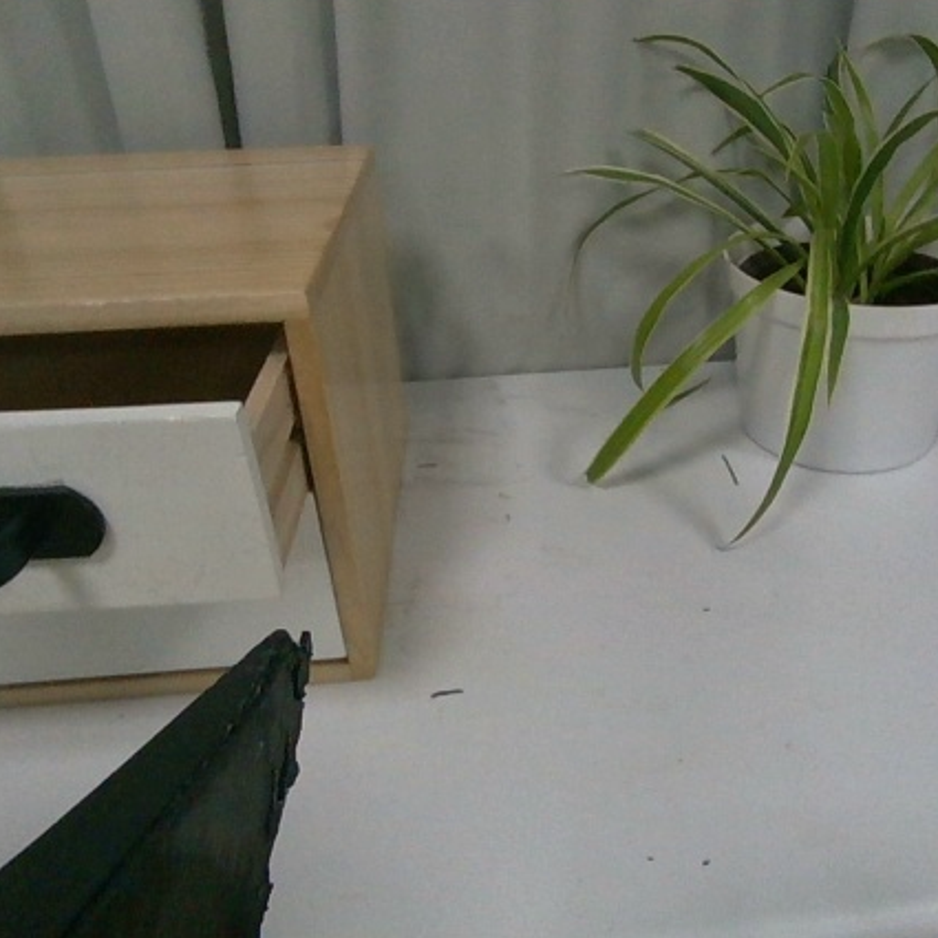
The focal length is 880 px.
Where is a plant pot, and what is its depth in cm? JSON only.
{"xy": [901, 358], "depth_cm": 55.7}
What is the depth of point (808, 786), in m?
0.40
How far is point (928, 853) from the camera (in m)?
0.36
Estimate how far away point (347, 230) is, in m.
0.45
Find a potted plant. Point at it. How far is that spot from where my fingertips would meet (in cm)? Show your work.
Where the fingertips would meet: pixel (621, 634), depth ≈ 10.0 cm
Potted plant: pixel (857, 248), depth ≈ 58.5 cm
Forward = object depth - fingertip depth = 58.5 - 10.0 = 48.5 cm
Right of the fingertips ≈ 19.5 cm
Down from the fingertips ≈ -14.8 cm
Distance = √(forward² + right² + down²) = √(48.5² + 19.5² + (-14.8)²) = 54.3 cm
